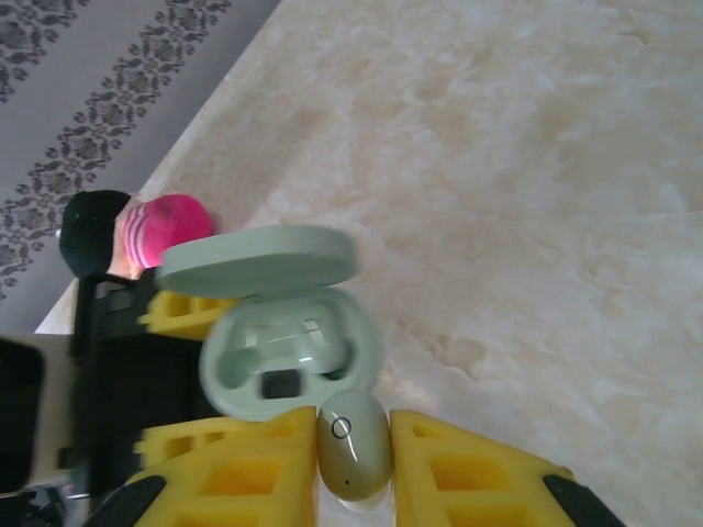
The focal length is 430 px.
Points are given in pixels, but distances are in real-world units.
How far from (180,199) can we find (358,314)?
39.2 centimetres

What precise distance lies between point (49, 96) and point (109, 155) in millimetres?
100

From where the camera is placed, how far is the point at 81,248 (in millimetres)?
469

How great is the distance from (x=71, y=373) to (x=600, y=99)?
407 millimetres

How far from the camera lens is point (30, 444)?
13.2 cm

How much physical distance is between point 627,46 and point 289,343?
402mm

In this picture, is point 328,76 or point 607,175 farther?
point 328,76

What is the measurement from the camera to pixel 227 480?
0.071 m

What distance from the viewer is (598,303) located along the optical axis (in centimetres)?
29.1

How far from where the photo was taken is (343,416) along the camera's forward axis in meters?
0.084

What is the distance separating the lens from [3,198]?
0.547 meters

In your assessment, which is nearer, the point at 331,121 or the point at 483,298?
the point at 483,298

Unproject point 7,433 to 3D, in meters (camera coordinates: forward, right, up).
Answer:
(0.126, -0.101, -0.048)

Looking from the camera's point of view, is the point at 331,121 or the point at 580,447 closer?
the point at 580,447

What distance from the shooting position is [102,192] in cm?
49.2

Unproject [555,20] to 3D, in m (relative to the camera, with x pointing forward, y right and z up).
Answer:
(0.408, 0.194, 0.237)

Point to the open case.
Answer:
(291,351)

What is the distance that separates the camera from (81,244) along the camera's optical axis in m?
0.468
